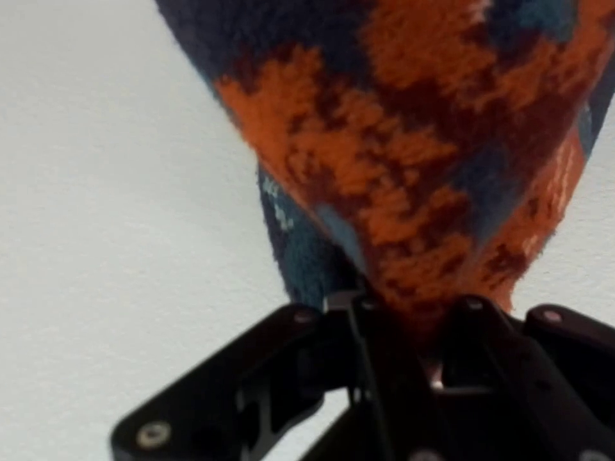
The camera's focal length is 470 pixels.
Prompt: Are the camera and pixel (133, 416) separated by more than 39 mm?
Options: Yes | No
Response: Yes

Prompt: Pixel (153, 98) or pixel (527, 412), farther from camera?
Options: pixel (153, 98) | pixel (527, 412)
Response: pixel (153, 98)

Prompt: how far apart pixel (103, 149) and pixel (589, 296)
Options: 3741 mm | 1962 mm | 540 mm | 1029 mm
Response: 540 mm

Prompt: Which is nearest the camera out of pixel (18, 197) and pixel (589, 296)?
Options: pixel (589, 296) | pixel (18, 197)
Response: pixel (589, 296)

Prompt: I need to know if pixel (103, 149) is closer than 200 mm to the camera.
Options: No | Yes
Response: No

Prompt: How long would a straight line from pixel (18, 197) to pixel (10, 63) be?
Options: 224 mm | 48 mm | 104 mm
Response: 224 mm

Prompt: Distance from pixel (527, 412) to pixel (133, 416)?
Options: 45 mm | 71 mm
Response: 71 mm

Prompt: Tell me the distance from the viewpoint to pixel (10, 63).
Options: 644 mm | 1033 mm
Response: 644 mm

